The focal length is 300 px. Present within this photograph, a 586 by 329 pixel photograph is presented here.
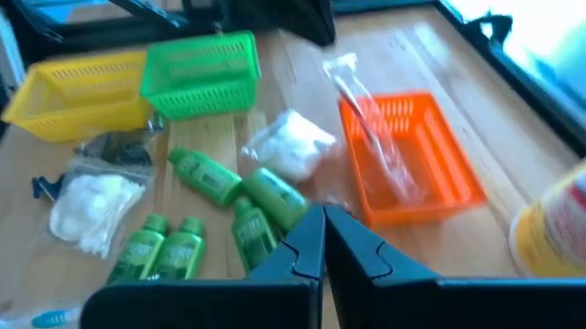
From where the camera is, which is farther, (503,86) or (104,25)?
(104,25)

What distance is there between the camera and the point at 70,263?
11.49 inches

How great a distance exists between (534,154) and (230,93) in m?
0.387

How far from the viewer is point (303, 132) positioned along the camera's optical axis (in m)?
0.363

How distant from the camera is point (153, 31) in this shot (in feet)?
1.703

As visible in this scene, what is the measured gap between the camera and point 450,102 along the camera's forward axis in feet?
1.368

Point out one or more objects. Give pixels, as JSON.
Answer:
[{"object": "clear-wrapped stick", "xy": [366, 128]}]

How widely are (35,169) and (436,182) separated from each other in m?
0.481

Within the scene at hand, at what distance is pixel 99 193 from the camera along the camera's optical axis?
0.308 metres

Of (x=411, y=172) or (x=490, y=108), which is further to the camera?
(x=490, y=108)

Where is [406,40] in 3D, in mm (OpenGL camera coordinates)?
(188, 215, -511)

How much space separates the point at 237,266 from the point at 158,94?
23.0 centimetres

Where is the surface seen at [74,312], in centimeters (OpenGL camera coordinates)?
(-19.0, -12.6, -24.8)

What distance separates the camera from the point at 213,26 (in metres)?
0.516

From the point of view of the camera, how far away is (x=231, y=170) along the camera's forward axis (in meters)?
0.356

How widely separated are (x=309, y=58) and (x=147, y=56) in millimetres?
242

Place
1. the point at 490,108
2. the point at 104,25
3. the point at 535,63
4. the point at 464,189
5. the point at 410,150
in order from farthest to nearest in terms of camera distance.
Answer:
1. the point at 104,25
2. the point at 535,63
3. the point at 490,108
4. the point at 410,150
5. the point at 464,189

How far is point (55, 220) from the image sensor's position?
30.0 centimetres
